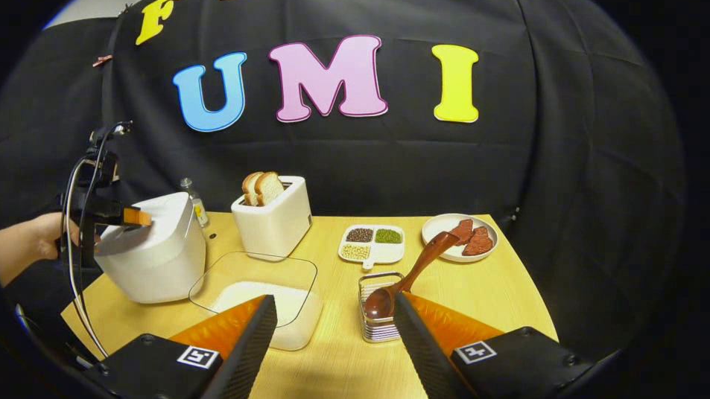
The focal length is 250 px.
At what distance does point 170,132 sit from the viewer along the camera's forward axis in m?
0.680

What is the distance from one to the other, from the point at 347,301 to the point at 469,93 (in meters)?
0.763

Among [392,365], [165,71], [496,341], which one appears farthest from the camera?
[165,71]

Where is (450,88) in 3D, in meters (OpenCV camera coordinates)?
(0.315, -0.395, 0.645)

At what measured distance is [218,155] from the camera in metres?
0.757

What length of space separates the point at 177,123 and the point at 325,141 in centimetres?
58.8

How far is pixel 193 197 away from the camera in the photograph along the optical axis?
25.19 inches

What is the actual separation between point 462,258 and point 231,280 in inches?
20.07

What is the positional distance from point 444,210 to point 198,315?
842mm

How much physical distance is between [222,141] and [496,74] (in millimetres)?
1013

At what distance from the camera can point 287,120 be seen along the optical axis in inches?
27.89

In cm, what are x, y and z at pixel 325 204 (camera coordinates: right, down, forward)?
(-10.3, 2.0, 84.4)

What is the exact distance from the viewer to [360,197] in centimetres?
82.8

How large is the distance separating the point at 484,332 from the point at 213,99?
3.026 ft

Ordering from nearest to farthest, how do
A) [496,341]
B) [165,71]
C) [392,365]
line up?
[496,341] → [392,365] → [165,71]

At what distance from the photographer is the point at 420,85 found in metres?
0.647

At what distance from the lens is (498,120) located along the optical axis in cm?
68.3

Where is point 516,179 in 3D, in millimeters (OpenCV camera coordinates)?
(642, -84, 781)

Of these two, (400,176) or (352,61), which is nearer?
(352,61)

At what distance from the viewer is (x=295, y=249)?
590mm

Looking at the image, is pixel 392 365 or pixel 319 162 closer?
pixel 392 365

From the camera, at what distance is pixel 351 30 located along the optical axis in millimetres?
565

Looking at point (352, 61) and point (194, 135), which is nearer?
point (352, 61)
